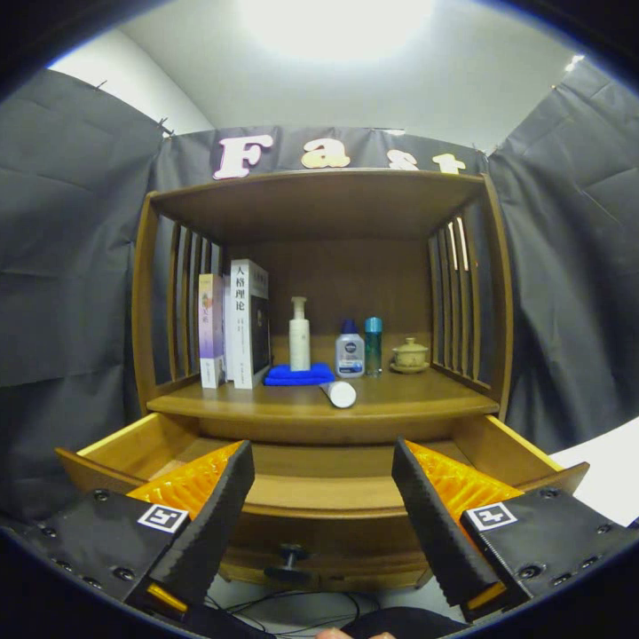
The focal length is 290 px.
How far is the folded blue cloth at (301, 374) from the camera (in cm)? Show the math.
True size ≈ 12.9 cm
Opposite edges: (266, 375), (333, 374)
Size in pixels = √((333 − 266)² + (375 − 374)²) = 67 px
Distance from the camera = focal length × true size / size in pixels = 290 × 12.9 / 67 = 55.8 cm
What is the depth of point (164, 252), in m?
0.876
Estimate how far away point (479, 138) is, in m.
1.289
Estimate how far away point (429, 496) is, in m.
0.085
